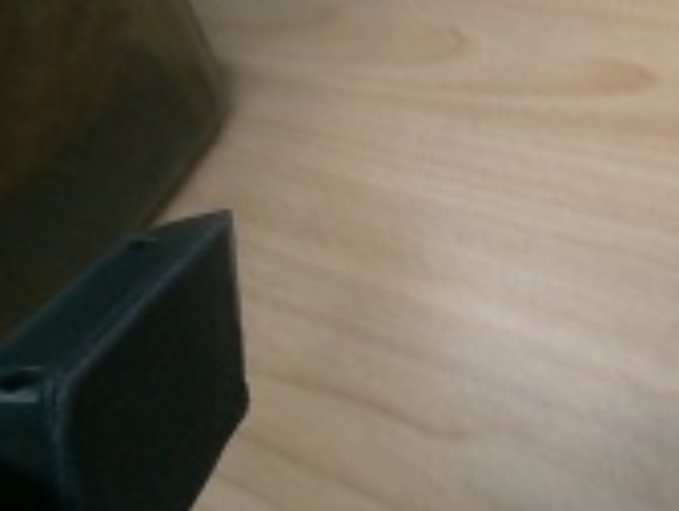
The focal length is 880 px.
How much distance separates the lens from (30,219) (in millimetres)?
190

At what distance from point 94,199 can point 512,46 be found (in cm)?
10.5

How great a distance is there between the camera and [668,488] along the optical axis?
144 millimetres

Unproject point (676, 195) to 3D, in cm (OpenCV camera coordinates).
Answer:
(7.1, -1.3, 17.5)

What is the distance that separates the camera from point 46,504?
0.07 metres

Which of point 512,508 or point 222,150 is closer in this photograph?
point 512,508

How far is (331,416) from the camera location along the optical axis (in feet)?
0.57

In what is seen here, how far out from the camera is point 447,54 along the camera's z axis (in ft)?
0.72

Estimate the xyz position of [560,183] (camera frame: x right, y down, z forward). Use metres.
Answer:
(0.049, -0.016, 0.187)

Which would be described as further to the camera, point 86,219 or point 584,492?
point 86,219

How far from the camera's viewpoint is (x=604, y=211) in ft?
0.59

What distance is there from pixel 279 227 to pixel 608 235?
0.249 feet

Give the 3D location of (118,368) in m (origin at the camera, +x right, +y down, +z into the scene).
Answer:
(-0.018, 0.009, 0.076)

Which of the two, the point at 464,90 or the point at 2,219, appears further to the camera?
the point at 464,90

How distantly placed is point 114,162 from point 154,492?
132mm

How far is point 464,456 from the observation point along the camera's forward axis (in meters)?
0.16

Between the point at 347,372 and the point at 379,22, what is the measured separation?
10.4 centimetres

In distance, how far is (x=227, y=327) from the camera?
0.318 feet

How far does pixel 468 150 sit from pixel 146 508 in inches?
5.36

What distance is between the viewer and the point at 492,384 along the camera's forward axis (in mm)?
166

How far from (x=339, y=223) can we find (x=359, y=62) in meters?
0.05

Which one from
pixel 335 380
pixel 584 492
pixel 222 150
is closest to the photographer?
pixel 584 492

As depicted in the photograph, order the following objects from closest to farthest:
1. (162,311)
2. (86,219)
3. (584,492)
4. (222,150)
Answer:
(162,311) < (584,492) < (86,219) < (222,150)
